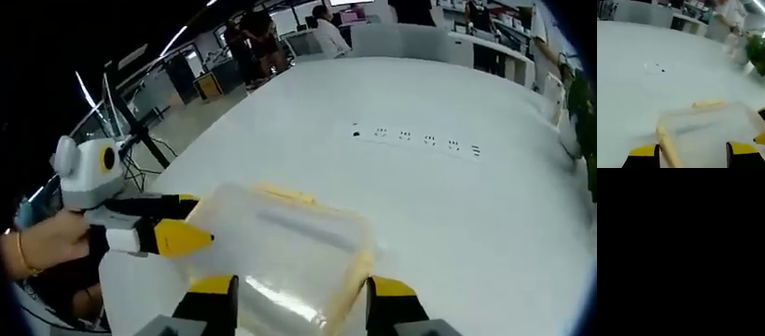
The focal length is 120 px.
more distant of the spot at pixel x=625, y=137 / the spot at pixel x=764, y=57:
the spot at pixel x=764, y=57
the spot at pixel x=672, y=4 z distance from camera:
129 inches
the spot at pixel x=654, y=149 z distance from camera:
4 inches
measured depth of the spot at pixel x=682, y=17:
106 inches
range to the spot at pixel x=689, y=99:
11 inches
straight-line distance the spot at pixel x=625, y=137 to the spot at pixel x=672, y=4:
159 inches
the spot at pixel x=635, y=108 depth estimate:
8 inches
